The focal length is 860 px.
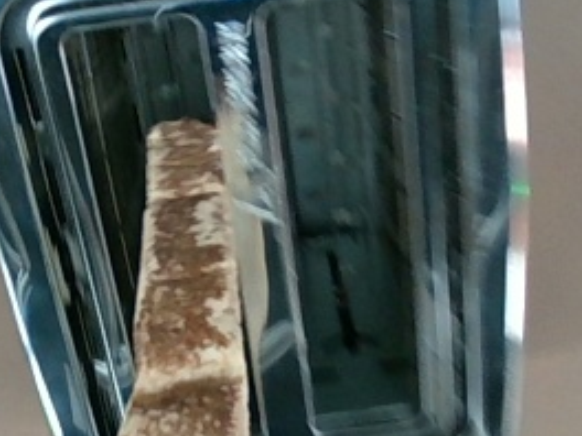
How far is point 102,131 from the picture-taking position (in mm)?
232

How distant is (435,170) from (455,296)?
0.135 feet

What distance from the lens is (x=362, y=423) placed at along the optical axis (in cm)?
27.7

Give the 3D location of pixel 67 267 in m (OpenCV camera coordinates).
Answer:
(-0.064, 0.014, 0.241)

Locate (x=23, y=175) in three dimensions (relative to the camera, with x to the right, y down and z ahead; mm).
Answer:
(-73, -12, 228)

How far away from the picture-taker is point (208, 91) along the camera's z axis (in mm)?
227

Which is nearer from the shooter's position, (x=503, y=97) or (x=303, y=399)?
(x=503, y=97)

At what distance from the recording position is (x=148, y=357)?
5.60 inches

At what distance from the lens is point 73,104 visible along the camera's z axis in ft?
0.740

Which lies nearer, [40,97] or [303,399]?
[40,97]

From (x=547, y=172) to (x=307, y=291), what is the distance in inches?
8.95

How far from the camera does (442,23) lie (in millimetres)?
224

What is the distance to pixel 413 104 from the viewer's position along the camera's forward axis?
235 mm

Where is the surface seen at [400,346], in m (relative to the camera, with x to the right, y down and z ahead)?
(0.034, 0.040, 0.268)

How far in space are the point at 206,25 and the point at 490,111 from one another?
0.081 m

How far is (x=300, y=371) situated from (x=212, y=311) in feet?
0.398

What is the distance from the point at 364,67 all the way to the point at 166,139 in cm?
6.4

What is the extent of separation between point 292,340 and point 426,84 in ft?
0.282

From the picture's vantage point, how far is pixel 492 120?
238mm

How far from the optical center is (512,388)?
10.92 inches
